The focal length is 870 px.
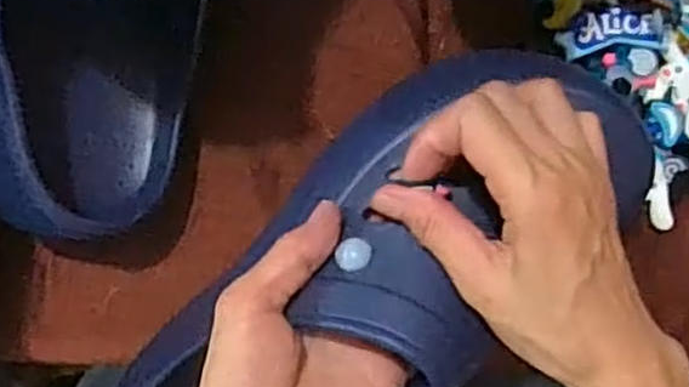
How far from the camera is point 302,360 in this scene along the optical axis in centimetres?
35.7

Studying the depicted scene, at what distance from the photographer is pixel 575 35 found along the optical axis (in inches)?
17.09

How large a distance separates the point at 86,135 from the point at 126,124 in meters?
0.018

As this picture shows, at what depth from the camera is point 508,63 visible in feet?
1.328

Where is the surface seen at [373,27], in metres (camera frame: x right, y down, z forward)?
(0.016, -0.088, 0.464)

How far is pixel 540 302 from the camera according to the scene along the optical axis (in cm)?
31.8

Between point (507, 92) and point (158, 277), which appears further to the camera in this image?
point (158, 277)

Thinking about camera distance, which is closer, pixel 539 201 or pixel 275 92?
pixel 539 201

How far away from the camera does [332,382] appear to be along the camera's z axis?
355mm

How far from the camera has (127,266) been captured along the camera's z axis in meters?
0.443

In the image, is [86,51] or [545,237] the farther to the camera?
[86,51]

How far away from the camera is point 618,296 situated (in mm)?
321

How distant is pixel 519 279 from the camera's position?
1.055 ft

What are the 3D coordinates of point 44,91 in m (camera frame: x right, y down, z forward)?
(-0.132, -0.045, 0.406)

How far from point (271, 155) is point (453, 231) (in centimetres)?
14.3

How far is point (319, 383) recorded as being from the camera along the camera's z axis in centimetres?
35.2

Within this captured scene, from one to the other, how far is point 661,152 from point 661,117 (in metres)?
0.020

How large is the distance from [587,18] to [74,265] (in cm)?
28.3

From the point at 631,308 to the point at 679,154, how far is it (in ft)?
0.519

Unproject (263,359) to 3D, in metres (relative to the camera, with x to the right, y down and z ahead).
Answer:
(-0.031, 0.065, 0.340)

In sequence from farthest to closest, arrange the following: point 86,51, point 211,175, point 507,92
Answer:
point 211,175 > point 86,51 > point 507,92

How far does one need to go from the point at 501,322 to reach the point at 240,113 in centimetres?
19.3

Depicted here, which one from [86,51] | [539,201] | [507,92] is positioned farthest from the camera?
[86,51]
